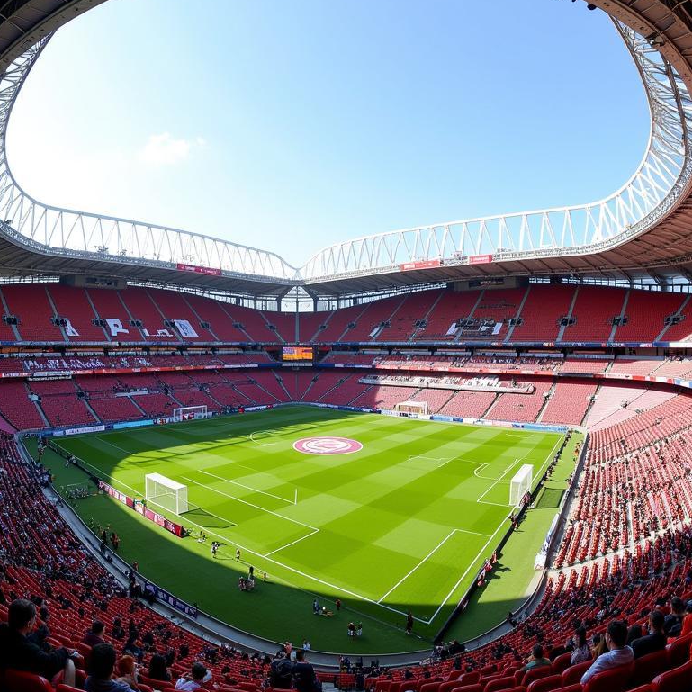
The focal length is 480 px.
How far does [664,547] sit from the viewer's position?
18073 millimetres

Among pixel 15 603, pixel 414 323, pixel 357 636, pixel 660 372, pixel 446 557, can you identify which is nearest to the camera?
pixel 15 603

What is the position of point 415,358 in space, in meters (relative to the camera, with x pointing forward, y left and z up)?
(68.63, -9.95, -1.95)

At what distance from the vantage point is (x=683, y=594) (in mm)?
11125

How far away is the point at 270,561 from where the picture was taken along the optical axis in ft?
73.1

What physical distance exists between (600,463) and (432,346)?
117ft

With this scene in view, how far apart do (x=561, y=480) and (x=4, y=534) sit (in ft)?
106

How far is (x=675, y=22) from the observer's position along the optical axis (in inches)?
564

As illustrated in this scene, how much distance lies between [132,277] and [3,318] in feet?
53.1

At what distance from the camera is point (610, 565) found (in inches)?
776

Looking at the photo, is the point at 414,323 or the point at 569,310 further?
the point at 414,323

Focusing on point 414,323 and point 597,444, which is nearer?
point 597,444

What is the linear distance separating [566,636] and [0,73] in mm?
24824

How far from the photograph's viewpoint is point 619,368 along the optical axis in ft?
169

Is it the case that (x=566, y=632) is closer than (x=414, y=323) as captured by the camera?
Yes

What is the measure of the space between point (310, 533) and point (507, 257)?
3954cm

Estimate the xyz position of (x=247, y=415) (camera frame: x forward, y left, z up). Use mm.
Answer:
(60427, 12337, -8873)

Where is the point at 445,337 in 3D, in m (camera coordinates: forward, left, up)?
(66.41, -13.84, 1.10)

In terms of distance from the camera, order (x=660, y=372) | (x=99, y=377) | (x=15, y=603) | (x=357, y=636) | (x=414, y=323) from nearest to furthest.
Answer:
1. (x=15, y=603)
2. (x=357, y=636)
3. (x=660, y=372)
4. (x=99, y=377)
5. (x=414, y=323)

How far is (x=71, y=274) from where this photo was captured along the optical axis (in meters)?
59.7

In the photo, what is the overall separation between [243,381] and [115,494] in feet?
130

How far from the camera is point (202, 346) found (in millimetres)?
70110

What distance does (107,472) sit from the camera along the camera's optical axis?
3494 centimetres
